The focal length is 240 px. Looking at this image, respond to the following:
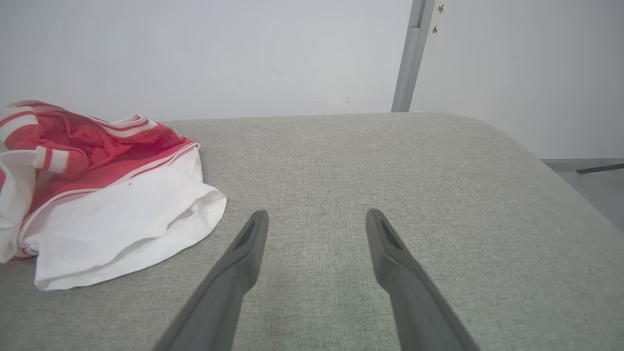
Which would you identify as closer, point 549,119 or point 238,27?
point 238,27

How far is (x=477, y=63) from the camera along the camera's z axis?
1.937 feet

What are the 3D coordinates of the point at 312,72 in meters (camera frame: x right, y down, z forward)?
(0.002, -0.206, 0.492)

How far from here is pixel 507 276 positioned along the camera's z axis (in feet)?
0.568

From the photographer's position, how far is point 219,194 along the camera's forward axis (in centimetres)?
21.2

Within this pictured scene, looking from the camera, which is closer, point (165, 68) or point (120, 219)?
point (120, 219)

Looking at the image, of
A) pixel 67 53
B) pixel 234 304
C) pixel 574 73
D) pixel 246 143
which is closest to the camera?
pixel 234 304

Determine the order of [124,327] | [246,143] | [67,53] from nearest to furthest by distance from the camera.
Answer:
[124,327] < [246,143] < [67,53]

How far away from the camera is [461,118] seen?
405 mm

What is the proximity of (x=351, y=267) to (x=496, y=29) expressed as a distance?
685 millimetres

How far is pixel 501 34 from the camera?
21.88 inches

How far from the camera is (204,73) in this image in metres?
0.462

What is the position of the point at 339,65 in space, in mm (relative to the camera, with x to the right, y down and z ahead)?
(58, -221, 491)

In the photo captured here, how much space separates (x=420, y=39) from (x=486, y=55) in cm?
19.2

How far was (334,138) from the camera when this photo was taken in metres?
0.309

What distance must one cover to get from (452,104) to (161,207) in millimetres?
713

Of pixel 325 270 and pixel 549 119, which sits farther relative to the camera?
pixel 549 119

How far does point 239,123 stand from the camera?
0.346 m

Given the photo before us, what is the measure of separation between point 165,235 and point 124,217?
36 mm

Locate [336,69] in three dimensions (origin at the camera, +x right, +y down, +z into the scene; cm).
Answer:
(5.2, -21.5, 49.5)

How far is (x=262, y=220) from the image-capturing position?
0.099m

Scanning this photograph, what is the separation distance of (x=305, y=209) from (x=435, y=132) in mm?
242

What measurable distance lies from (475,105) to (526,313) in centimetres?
65.9
